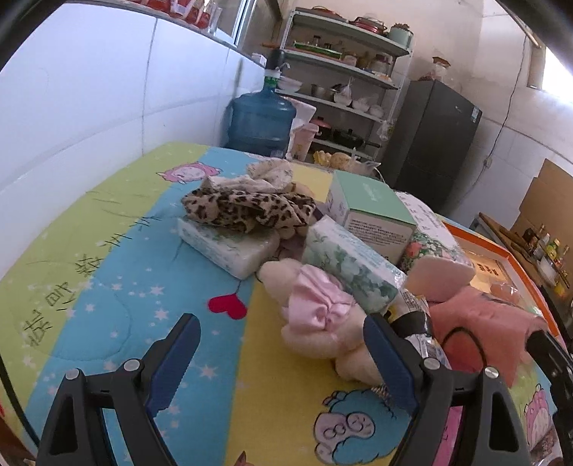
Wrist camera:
<question>How far is the point at (367, 287) from where the picture was taken in feet?</question>
<answer>0.4</answer>
<question>How far is the point at (453, 104) from where the picture was taken in feet?</question>
<answer>4.2</answer>
<question>How far is the point at (288, 60) from where the picture was taken in feet?</question>
<answer>5.5</answer>
<question>How far is the point at (97, 190) from where the picture was taken in feet?</question>
<answer>0.8</answer>
